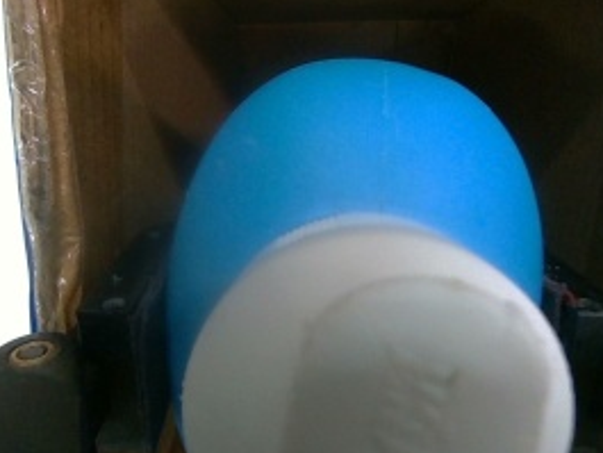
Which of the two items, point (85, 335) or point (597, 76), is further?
point (597, 76)

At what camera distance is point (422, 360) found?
52mm

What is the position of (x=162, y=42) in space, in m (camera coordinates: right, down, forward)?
(-0.028, -0.037, 0.097)

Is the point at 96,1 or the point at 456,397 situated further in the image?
the point at 96,1

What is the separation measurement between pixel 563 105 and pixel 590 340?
1.95 inches

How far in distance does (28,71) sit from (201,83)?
8.9 centimetres

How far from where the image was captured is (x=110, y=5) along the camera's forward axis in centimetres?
8.4

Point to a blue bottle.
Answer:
[353,178]

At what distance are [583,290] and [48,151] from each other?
0.268 ft

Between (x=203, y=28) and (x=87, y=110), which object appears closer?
(x=87, y=110)

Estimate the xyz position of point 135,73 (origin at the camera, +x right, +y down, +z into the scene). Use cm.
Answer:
(-3.4, -3.1, 9.8)

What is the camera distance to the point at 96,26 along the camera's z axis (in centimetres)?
7.9

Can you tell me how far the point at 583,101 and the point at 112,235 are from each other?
0.282ft

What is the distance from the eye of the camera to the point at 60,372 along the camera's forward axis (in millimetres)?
62

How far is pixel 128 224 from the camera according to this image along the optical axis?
0.084 m

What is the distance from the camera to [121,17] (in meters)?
0.089

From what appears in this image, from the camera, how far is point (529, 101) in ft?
0.409

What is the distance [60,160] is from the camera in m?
0.070
